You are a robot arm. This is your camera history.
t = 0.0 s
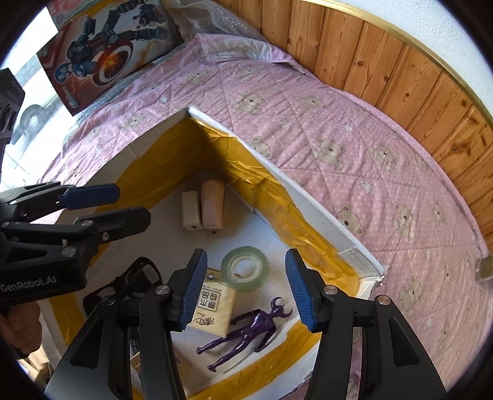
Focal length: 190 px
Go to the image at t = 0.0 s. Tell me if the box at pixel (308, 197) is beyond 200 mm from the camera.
no

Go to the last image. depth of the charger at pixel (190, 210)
Somewhere near 220 mm.

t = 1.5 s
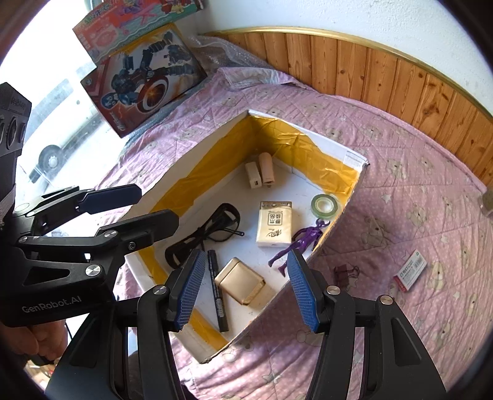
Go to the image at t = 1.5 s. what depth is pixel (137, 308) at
Approximately 65 mm.

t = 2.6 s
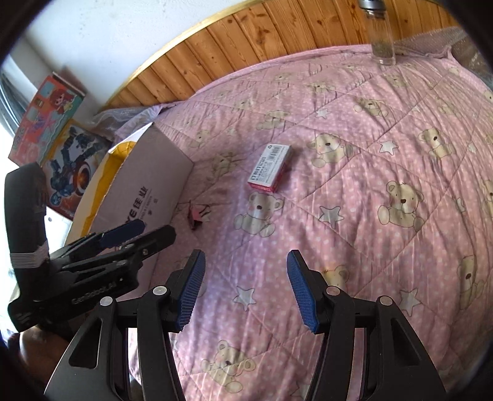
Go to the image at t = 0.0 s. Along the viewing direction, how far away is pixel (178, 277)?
87 mm or so.

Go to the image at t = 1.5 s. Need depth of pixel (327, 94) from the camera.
522 mm, roughly.

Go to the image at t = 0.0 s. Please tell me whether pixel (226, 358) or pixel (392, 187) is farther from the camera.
I think pixel (392, 187).

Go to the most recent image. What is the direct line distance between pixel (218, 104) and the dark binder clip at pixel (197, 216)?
~339 mm

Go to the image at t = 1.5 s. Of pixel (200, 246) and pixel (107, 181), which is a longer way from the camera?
The farther one is pixel (107, 181).

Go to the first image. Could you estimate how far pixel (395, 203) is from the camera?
Roughly 246 mm from the viewpoint.

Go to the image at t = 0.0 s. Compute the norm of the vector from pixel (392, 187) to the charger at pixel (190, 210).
Close to 329 mm.

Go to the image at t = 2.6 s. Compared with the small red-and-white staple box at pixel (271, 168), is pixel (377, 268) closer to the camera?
yes

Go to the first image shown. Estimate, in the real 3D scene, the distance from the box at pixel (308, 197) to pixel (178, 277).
Somewhere around 94 mm.

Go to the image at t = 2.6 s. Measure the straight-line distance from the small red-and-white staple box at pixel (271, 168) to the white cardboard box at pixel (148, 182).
About 184 mm.

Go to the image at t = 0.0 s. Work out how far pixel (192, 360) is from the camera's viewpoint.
Its depth is about 169 mm.

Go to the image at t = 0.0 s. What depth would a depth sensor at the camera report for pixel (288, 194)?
I'd say 140 mm.

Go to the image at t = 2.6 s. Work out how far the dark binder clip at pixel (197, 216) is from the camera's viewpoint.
That's 280 mm.

